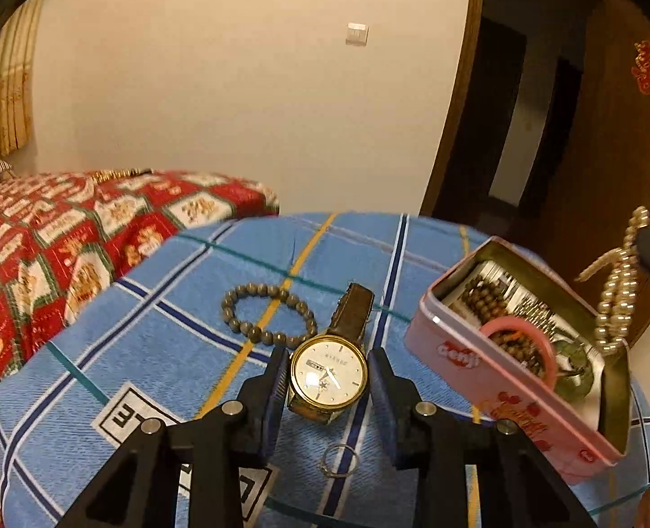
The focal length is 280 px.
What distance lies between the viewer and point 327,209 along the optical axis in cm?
134.8

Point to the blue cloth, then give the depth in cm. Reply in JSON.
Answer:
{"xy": [153, 334], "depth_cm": 14.8}

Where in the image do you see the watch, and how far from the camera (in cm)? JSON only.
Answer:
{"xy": [329, 375], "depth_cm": 11.1}

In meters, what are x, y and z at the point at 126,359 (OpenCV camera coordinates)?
(-0.117, 0.054, 0.126)

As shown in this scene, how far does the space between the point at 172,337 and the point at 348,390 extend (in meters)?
0.12

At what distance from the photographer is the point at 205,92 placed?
42.14 inches

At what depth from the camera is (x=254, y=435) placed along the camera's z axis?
0.07 m

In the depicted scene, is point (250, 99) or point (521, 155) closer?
point (250, 99)

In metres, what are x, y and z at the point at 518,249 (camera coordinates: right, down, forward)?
(0.267, -0.025, 0.316)

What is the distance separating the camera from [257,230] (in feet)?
0.83

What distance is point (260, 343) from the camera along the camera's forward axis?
16.9 cm

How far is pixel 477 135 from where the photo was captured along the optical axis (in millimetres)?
2227

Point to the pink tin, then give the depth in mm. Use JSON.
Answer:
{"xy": [504, 382], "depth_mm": 126}

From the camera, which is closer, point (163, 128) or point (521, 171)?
point (163, 128)

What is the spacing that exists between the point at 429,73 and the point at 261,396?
1261 millimetres

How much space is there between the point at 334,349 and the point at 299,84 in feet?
4.02

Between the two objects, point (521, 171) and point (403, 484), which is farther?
point (521, 171)

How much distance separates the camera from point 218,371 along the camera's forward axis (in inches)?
5.74

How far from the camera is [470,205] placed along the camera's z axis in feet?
8.55

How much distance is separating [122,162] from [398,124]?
1.60 meters
